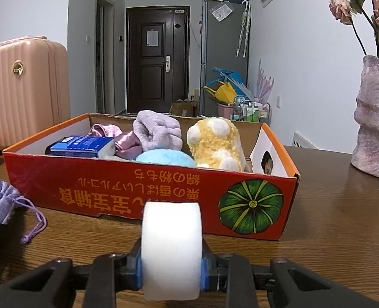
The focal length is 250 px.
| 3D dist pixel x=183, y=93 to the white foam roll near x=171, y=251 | 470 centimeters. |
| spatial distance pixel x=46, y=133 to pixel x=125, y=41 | 459 centimeters. |
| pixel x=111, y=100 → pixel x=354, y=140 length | 352 centimeters. |
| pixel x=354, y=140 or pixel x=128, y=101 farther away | Pixel x=128, y=101. |
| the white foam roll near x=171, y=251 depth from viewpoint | 10 centimeters. |
